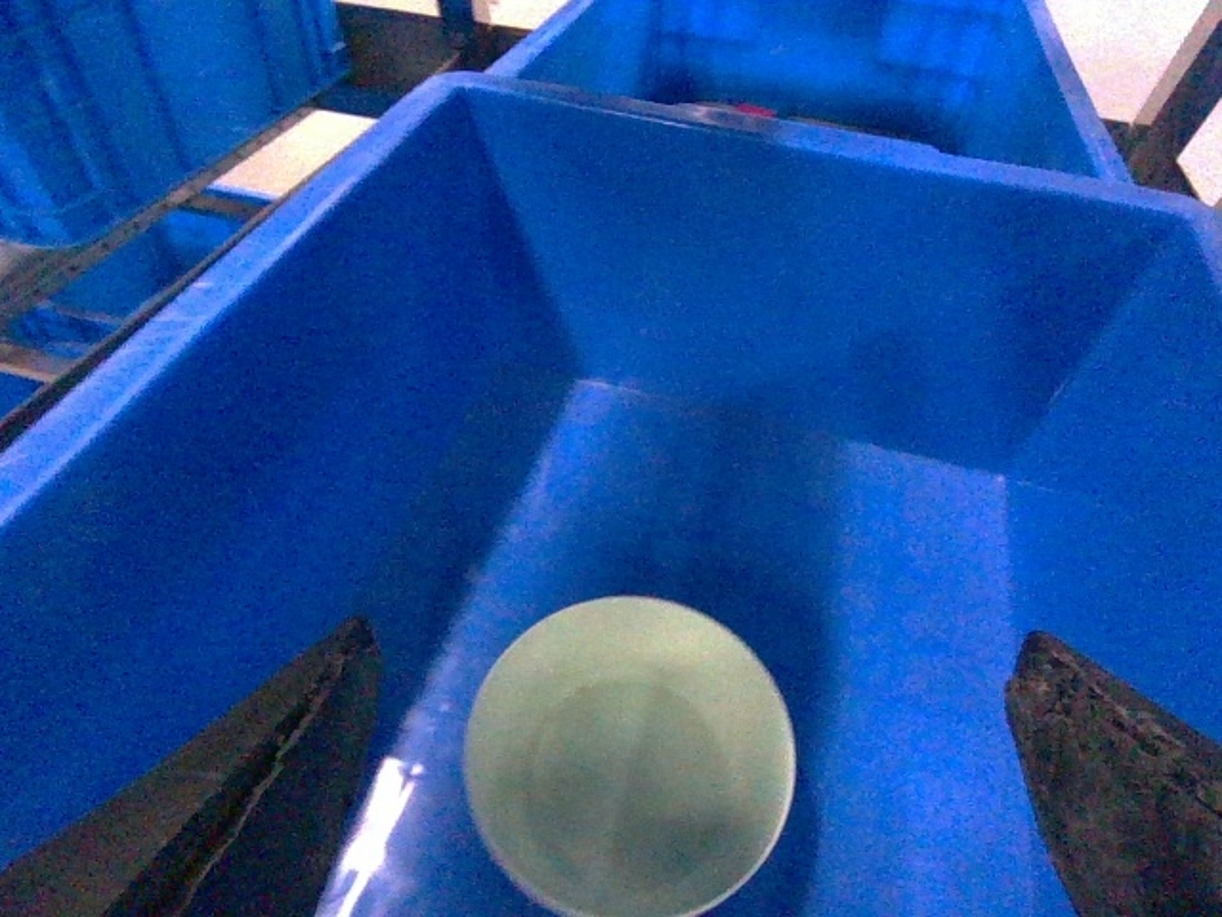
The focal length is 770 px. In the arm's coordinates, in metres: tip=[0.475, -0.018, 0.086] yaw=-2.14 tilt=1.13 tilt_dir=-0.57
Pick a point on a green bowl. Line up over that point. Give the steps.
Green bowl: pixel (629, 780)
Spot straight below the gripper: (656, 874)
Offset right in the picture ≈ -0.011 m
Offset up in the picture ≈ 0.037 m
Picture right, in the arm's axes = (cos(yaw), sin(yaw)) = (cos(-2.14), sin(-2.14)) = (-0.539, -0.842)
Picture up, in the arm's axes = (-sin(yaw), cos(yaw)) = (0.842, -0.539)
Move = offset right × picture right + offset up × picture up = -0.011 × (-0.539, -0.842) + 0.037 × (0.842, -0.539) = (0.037, -0.011) m
Target = tip + move = (0.475, -0.018) + (0.037, -0.011) = (0.512, -0.029) m
Distance to move = √(0.037² + (-0.011)²) = 0.039 m
Lined up before moving (within 0.02 m)? 0.039 ≥ 0.02, so no
